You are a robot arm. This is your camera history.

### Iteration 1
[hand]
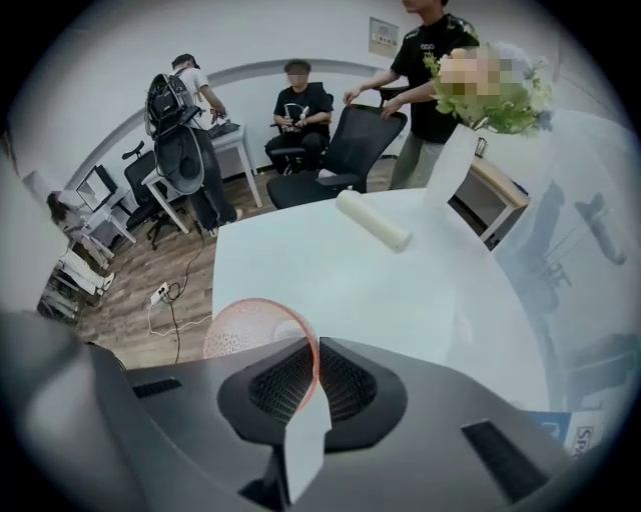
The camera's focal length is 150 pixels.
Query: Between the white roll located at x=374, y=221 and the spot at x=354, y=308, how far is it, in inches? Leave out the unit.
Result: 7.1

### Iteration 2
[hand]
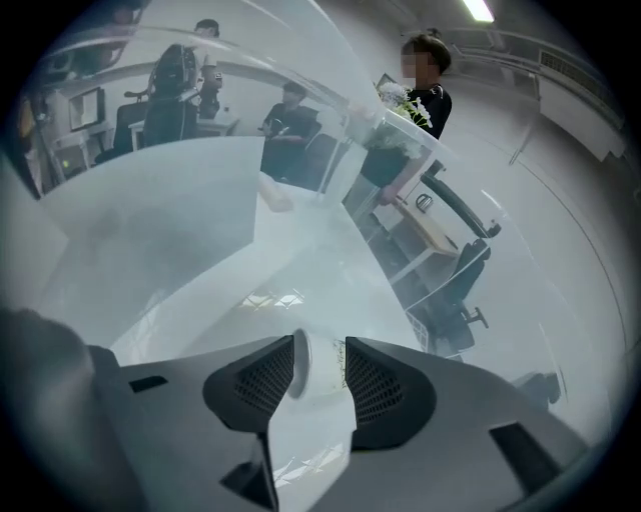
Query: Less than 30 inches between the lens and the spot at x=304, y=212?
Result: yes
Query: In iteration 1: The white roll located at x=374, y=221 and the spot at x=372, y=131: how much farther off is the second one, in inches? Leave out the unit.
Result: 16.9
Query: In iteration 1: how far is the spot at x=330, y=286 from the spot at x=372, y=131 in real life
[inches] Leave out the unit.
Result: 40.3
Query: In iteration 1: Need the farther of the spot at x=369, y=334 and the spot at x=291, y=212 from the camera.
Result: spot at x=291, y=212
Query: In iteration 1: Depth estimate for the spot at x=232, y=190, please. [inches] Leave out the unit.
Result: 67.8
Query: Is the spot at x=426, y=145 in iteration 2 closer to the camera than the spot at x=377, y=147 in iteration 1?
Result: yes
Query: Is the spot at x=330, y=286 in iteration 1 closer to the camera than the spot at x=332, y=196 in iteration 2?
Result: yes
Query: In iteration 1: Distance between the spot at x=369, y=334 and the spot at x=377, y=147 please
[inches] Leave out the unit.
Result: 39.3
